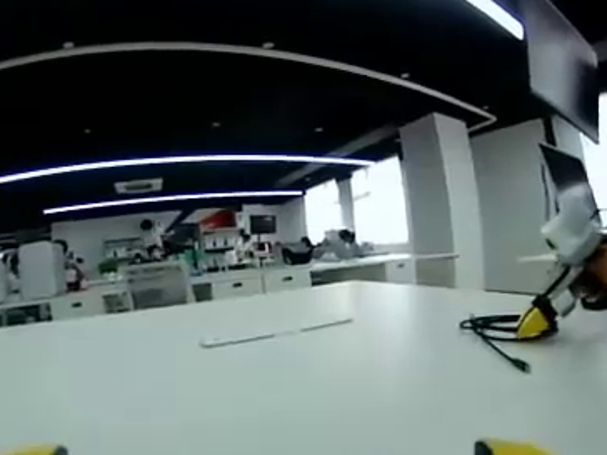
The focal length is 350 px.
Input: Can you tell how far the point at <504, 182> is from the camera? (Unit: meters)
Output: about 4.92 m
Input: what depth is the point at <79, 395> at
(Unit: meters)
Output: about 0.32 m
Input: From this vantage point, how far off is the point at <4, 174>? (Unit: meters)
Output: about 3.73 m
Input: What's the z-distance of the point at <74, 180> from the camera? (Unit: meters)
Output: about 4.75 m
